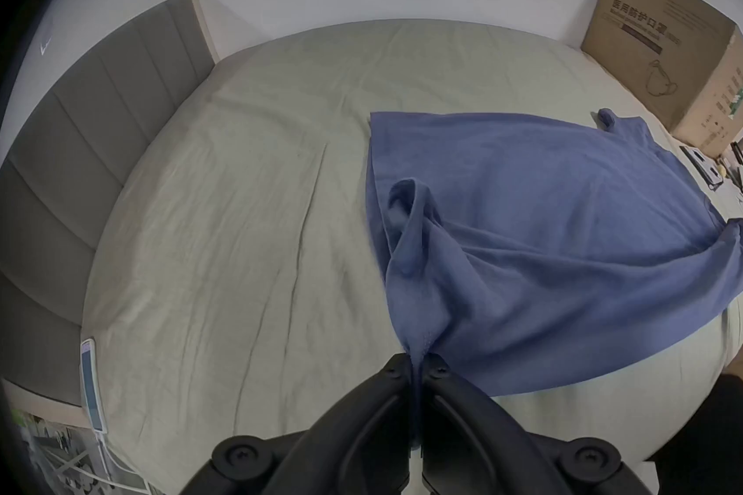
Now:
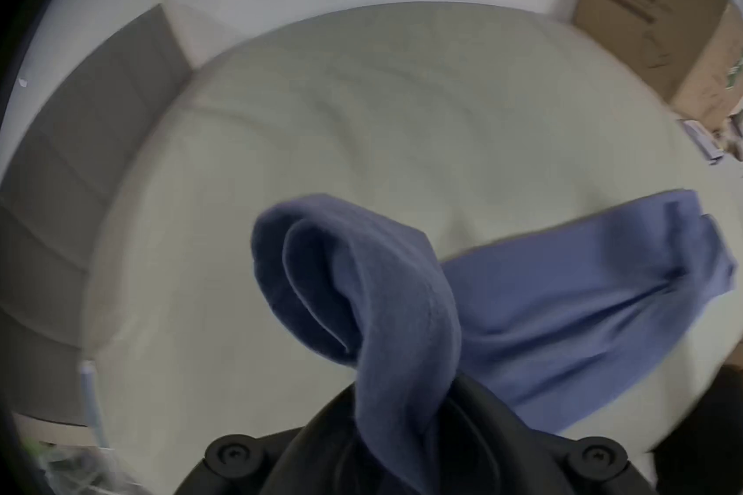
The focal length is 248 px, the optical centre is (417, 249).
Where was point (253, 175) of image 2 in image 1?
[273, 168]
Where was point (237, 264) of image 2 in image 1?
[253, 252]
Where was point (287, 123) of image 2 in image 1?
[308, 122]
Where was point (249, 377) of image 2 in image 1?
[258, 365]
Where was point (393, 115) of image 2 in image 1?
[413, 124]
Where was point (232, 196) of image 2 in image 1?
[251, 187]
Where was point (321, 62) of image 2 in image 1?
[342, 67]
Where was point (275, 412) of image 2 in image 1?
[283, 402]
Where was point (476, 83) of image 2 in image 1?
[490, 100]
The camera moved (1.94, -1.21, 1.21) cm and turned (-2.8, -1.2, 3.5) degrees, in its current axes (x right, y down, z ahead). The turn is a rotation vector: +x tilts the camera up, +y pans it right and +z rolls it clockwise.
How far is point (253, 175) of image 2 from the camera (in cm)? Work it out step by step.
Match in image 1: (273, 168)
Lens distortion: too large to triangulate
Depth ≈ 24.6 cm
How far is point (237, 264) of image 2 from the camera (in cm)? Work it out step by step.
Match in image 1: (253, 252)
Lens distortion: too large to triangulate
Depth ≈ 20.3 cm
